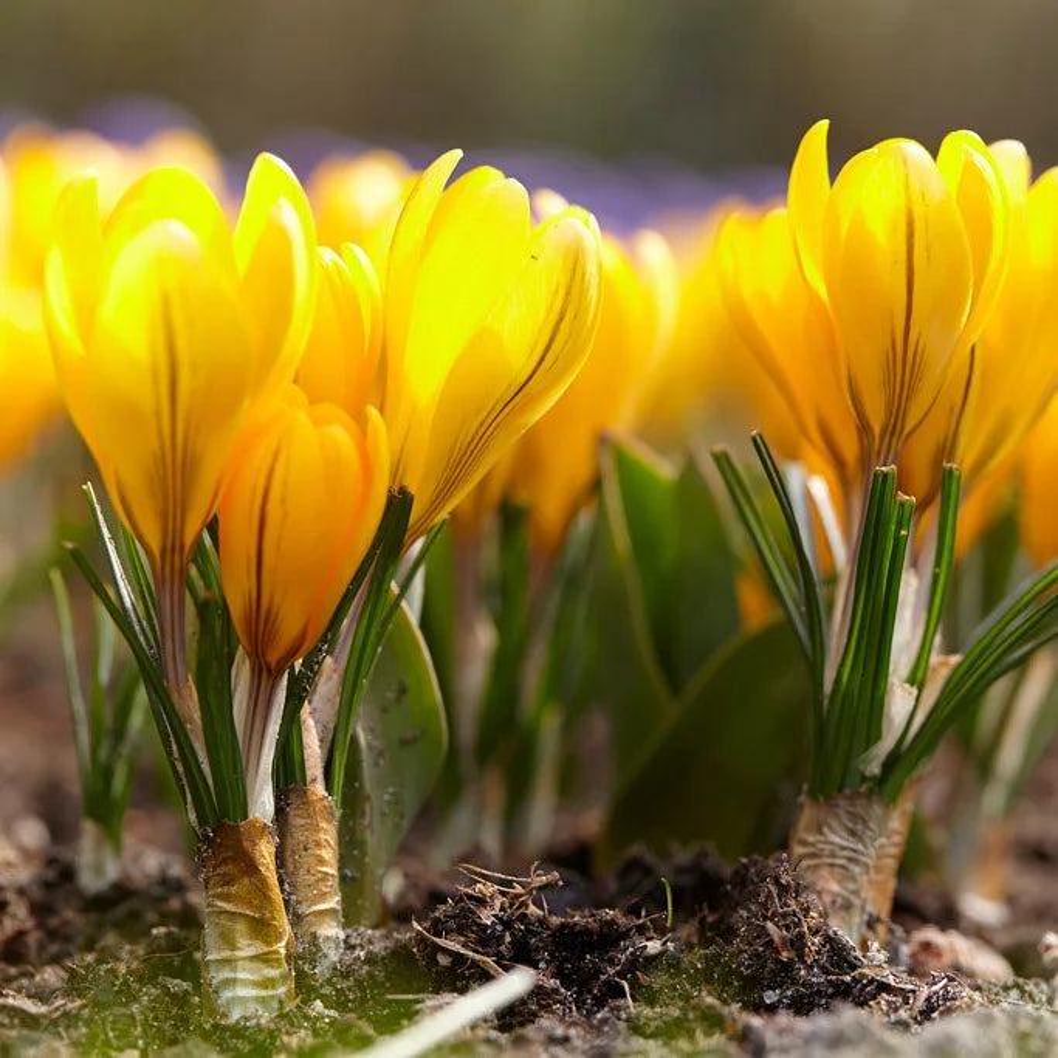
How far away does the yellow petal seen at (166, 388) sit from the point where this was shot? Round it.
25 cm

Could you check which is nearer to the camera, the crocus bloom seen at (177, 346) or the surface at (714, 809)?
the crocus bloom seen at (177, 346)

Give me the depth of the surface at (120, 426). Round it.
25 cm

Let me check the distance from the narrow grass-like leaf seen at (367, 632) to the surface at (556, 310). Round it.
5 cm

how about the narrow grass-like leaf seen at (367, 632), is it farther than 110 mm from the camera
yes

